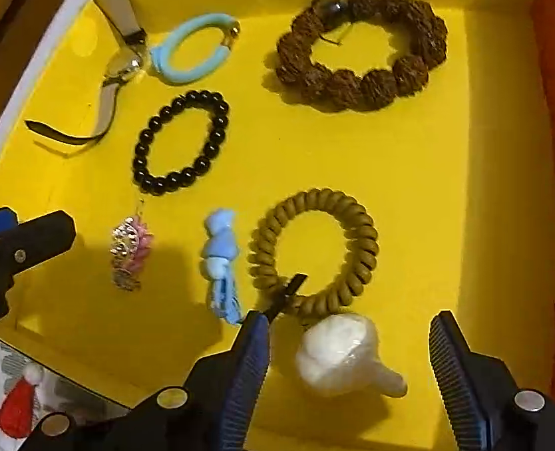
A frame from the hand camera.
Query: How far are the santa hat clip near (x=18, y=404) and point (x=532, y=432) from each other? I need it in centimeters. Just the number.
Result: 28.0
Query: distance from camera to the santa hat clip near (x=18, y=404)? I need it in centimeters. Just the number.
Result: 21.3
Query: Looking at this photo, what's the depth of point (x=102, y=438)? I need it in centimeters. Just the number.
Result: 7.2
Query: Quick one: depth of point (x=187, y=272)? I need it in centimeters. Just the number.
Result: 20.2
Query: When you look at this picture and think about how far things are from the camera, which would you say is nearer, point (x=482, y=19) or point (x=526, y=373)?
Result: point (x=526, y=373)
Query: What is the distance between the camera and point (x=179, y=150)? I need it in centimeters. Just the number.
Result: 23.5
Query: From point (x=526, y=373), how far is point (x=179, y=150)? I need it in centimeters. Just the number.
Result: 21.2
